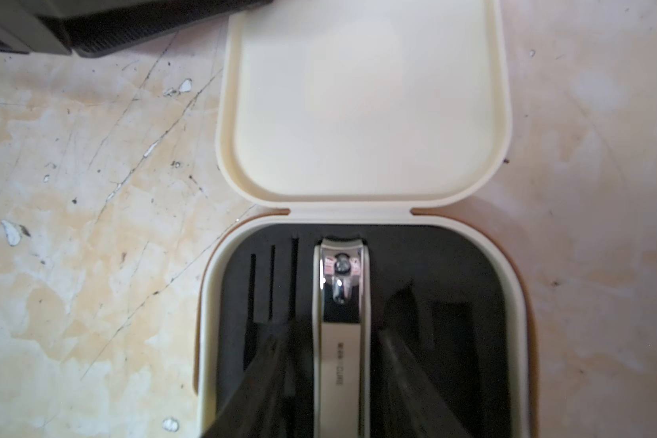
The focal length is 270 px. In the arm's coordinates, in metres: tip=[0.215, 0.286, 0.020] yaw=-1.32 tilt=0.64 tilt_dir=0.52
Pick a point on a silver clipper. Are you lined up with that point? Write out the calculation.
Silver clipper: pixel (342, 292)
Spot straight below the gripper: (328, 358)
Offset right in the picture ≈ 0.006 m
Offset up in the picture ≈ 0.022 m
Picture right, in the arm's axes = (cos(yaw), sin(yaw)) = (cos(-1.32), sin(-1.32)) = (0.248, -0.969)
Picture up, in the arm's axes = (-sin(yaw), cos(yaw)) = (0.969, 0.248)
Move = offset right × picture right + offset up × picture up = 0.006 × (0.248, -0.969) + 0.022 × (0.969, 0.248) = (0.023, 0.000) m
Goal = tip + move = (0.215, 0.286) + (0.023, 0.000) = (0.238, 0.286) m
Distance to move = √(0.023² + 0.000²) = 0.023 m
Lined up (within 0.02 m)? 0.023 ≥ 0.02, so no
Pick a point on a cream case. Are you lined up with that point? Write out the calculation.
Cream case: pixel (516, 322)
Spot straight below the gripper: (328, 358)
Offset right in the picture ≈ 0.067 m
Offset up in the picture ≈ 0.013 m
Picture right, in the arm's axes = (cos(yaw), sin(yaw)) = (cos(-1.32), sin(-1.32)) = (0.248, -0.969)
Picture up, in the arm's axes = (-sin(yaw), cos(yaw)) = (0.969, 0.248)
Move = offset right × picture right + offset up × picture up = 0.067 × (0.248, -0.969) + 0.013 × (0.969, 0.248) = (0.029, -0.062) m
Goal = tip + move = (0.215, 0.286) + (0.029, -0.062) = (0.244, 0.224) m
Distance to move = √(0.029² + (-0.062)²) = 0.068 m
Lined up (within 0.02 m)? 0.068 ≥ 0.02, so no
